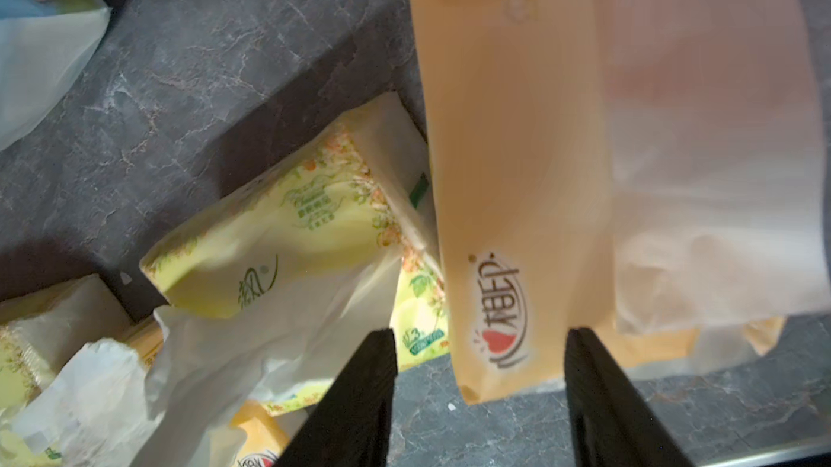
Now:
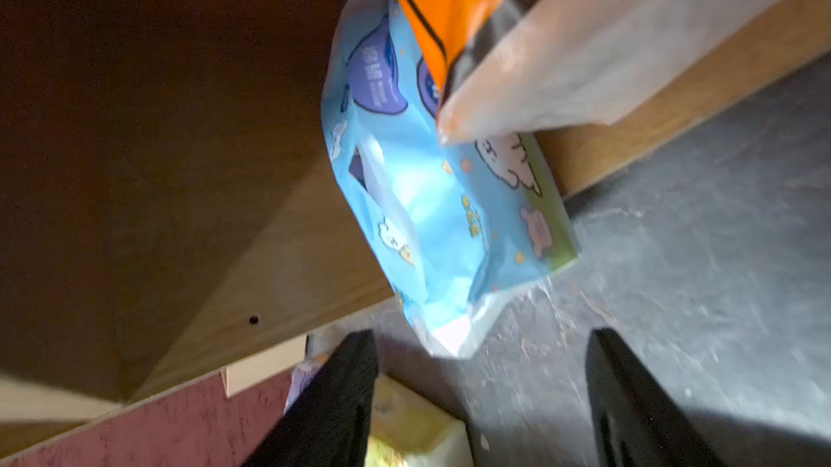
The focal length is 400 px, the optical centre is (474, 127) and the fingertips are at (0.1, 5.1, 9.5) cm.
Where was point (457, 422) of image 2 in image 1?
[86, 276]
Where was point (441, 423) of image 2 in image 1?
[65, 287]
